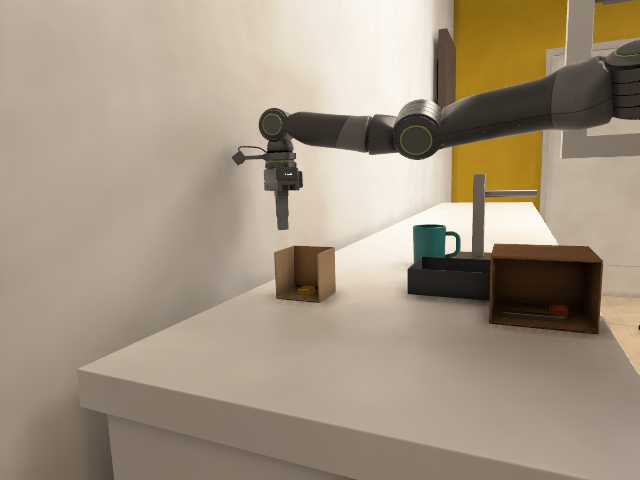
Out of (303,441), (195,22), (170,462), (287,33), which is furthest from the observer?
(287,33)

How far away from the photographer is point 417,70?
267.8 cm

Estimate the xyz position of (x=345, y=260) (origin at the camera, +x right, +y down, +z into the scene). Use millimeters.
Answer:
(69, 55, 1172)

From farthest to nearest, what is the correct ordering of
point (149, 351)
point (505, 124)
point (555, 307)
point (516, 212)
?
1. point (516, 212)
2. point (505, 124)
3. point (555, 307)
4. point (149, 351)

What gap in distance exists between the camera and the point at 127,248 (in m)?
0.689

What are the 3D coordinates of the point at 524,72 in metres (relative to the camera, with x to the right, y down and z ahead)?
(1.856, -1.520, 3.944)

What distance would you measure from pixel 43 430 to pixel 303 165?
889 mm

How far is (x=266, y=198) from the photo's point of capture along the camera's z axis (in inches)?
42.34

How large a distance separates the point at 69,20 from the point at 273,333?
0.514m

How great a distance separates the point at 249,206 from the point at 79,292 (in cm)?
45.6

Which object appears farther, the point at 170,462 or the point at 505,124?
the point at 505,124

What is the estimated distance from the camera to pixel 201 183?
0.849m

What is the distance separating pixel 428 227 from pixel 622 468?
815 mm

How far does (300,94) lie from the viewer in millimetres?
1228

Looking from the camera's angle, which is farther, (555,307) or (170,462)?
(555,307)

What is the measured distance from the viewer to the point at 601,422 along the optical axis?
0.389m

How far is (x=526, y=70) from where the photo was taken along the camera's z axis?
12.910 ft

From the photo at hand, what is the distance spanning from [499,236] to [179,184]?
1.146 m

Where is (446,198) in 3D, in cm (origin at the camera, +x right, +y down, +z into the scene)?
(117.6, -38.6, 404.1)

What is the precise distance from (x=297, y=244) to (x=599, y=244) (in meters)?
3.583

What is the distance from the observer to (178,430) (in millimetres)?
479

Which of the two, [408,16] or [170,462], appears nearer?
[170,462]

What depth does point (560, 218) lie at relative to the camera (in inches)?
153.17
